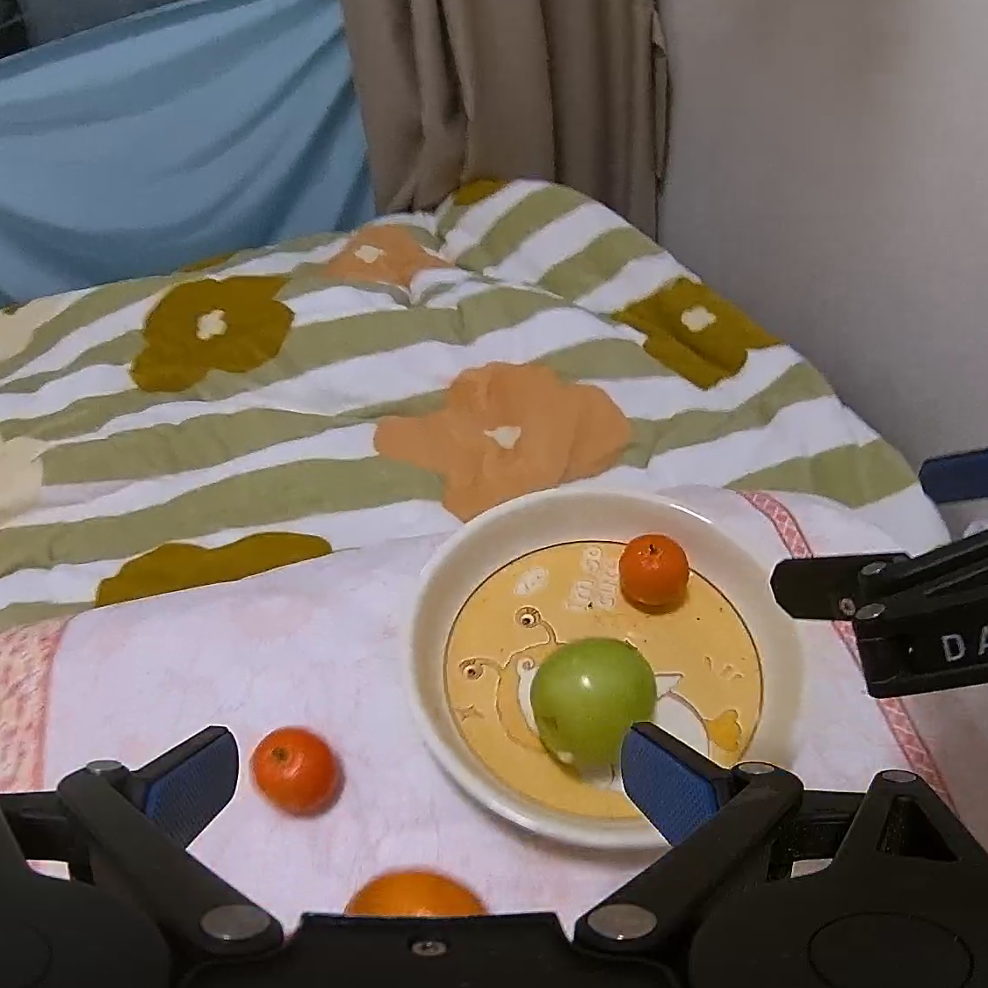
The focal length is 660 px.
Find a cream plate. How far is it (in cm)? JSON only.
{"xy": [442, 609], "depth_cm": 32.8}
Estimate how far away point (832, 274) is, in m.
0.821
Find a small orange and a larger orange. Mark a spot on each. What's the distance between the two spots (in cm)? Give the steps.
Small orange: pixel (654, 571), depth ≈ 31.7 cm
Larger orange: pixel (415, 894), depth ≈ 21.7 cm
Difference in the image plane ≈ 16.7 cm
Depth difference = 31.7 - 21.7 = 10.0 cm
Straight-line distance = √(difference in the image plane² + depth difference²) = √(16.7² + 10.0²) = 19.5 cm
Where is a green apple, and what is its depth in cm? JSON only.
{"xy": [587, 692], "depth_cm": 25.7}
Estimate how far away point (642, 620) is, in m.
0.327
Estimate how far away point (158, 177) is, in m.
1.096
